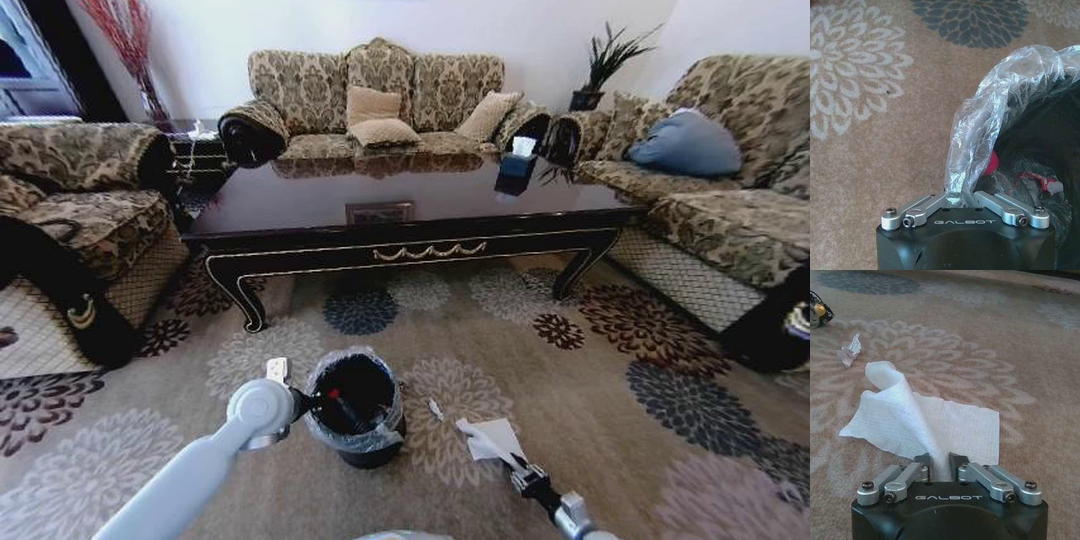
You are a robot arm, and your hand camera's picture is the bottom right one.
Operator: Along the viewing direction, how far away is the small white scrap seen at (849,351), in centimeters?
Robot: Roughly 36.7 cm from the viewpoint.
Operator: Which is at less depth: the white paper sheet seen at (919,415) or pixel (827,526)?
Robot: Pixel (827,526) is the nearer one.
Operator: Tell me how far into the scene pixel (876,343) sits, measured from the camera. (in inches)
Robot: Around 17.5 in.
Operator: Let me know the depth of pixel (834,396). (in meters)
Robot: Roughly 0.301 m from the viewpoint.
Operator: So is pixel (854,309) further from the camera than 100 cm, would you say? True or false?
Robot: False.
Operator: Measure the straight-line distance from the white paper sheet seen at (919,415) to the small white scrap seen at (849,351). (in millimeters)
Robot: It's about 202 mm.
